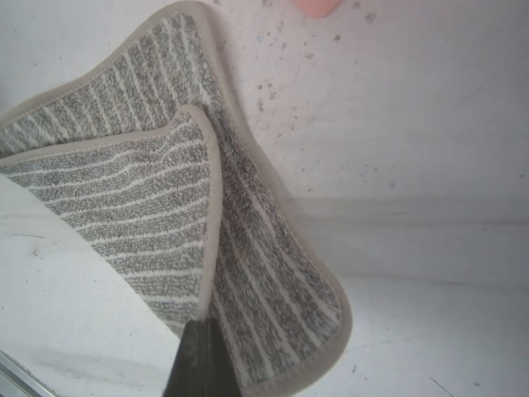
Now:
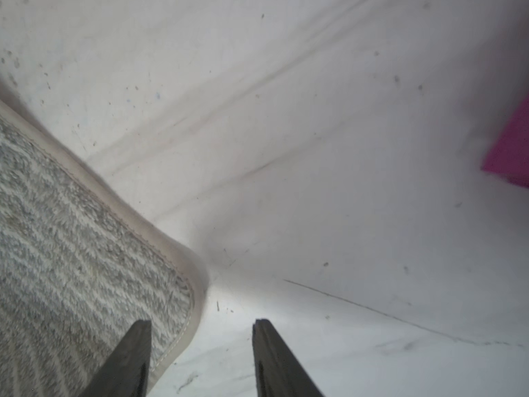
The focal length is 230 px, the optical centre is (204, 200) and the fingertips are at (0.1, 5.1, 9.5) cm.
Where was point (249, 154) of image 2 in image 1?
[452, 268]
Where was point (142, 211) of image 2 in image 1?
[326, 262]
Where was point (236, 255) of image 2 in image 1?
[395, 338]
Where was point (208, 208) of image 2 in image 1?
[388, 290]
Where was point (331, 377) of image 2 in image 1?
out of view
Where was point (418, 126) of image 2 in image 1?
out of view
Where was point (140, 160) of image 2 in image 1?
[347, 223]
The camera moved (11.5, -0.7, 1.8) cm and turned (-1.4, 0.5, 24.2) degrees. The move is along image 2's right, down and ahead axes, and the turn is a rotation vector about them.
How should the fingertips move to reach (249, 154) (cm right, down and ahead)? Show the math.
Same point in image 1: (452, 268)
Lens distortion: small
Without the rotation = (452, 268) rotated by (1.4, -0.5, -24.2) degrees = (452, 156)
Shift in x = 452 - 249 = 203 px
Pixels from centre = 452 - 204 = 248 px
Depth = (focal length · move right - pixels from centre · move ahead) / shift = (230 · 11.5 - 248 · 1.8) / 203 = (2645 - 446.4) / 203 = 2198.6 / 203 = 10.8 cm
Right of the camera ≈ 2.1 cm
Down from the camera ≈ -2.0 cm
Offset = (right, down, depth) - fingertips = (2.1, -2.0, 10.8) - (0.1, 5.1, 9.5) = (2.0, -7.1, 1.3) cm
Between the fingers? no
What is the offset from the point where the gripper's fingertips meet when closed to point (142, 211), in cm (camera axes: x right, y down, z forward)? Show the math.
Same point in image 1: (326, 262)
Lens distortion: small
Without the rotation = (326, 262) rotated by (1.4, -0.5, -24.2) degrees = (336, 201)
Shift in x = 336 - 142 = 194 px
Pixels from centre = 336 - 204 = 132 px
Depth = (focal length · move right - pixels from centre · move ahead) / shift = (230 · 11.5 - 132 · 1.8) / 194 = (2645 - 237.6) / 194 = 2407.4 / 194 = 12.4 cm
Right of the camera = (x - centre x) · depth / focal length = (142 - 204) · 12.4 / 230 = -3.3 cm
Down from the camera = (y - centre y) · depth / focal length = (211 - 200) · 12.4 / 230 = 0.6 cm
Offset = (right, down, depth) - fingertips = (-3.3, 0.6, 12.4) - (0.1, 5.1, 9.5) = (-3.4, -4.5, 2.9) cm
Between the fingers? no
